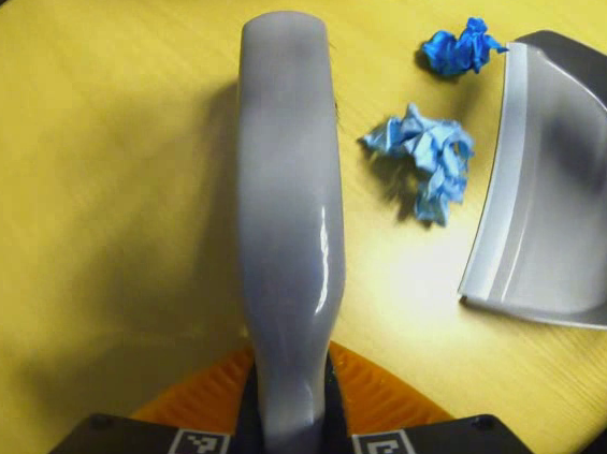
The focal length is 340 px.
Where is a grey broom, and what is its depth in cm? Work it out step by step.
Pixel: (288, 228)
Edges: (242, 293), (343, 290)
Span in pixels = sqrt((343 - 242)^2 + (293 - 290)^2) = 101 px
Real span ≈ 3.3 cm
Depth = focal length * real span / span in pixels = 340 * 3.3 / 101 = 11.1 cm
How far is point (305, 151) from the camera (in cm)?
11.5
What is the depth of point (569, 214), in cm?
16.8
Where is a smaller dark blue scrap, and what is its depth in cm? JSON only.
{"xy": [461, 48], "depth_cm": 17.3}
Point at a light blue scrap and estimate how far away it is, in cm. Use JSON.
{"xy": [425, 159], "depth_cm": 15.8}
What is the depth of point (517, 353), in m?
0.145
